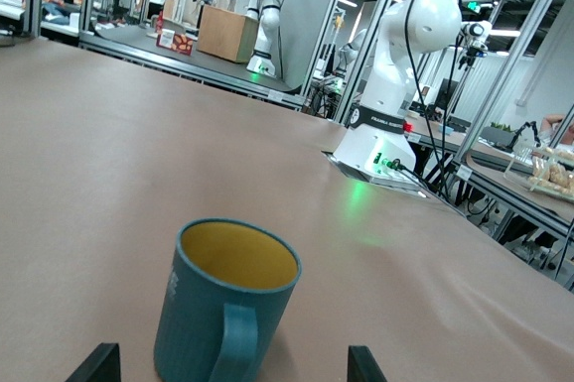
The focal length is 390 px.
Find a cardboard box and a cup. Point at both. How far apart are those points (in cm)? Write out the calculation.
Cardboard box: pixel (237, 29), depth ≈ 279.8 cm
Cup: pixel (234, 274), depth ≈ 26.8 cm
Offset across the image ≈ 135.0 cm
Depth offset = 279.8 − 26.8 = 253.0 cm
Distance = √(offset across the image² + depth offset²) = √(135.0² + 253.0²) = 286.8 cm
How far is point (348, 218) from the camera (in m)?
0.620
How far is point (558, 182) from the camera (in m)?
1.616
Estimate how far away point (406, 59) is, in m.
0.849
